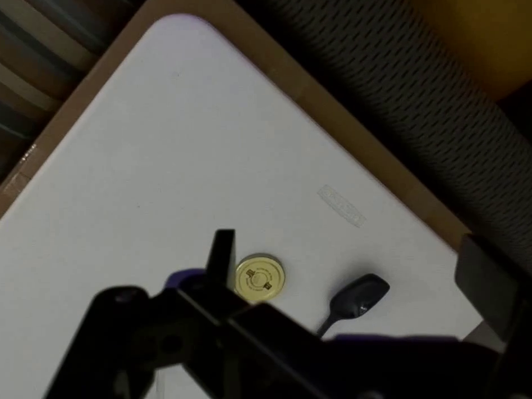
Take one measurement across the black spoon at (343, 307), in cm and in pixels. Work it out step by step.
Real size: about 10.8 cm
Endpoints: (321, 324), (382, 279)
Size in the image = sqrt((382 - 321)^2 + (324 - 279)^2) = 76 px
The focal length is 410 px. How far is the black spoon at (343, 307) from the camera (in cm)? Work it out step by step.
Distance = focal length * real size / size in the image = 410 * 10.8 / 76 = 58.3 cm
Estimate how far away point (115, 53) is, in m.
0.465
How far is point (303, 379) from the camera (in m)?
0.075
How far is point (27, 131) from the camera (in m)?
0.502
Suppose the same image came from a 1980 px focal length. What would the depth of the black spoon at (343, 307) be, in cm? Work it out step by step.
Distance = focal length * real size / size in the image = 1980 * 10.8 / 76 = 281.4 cm
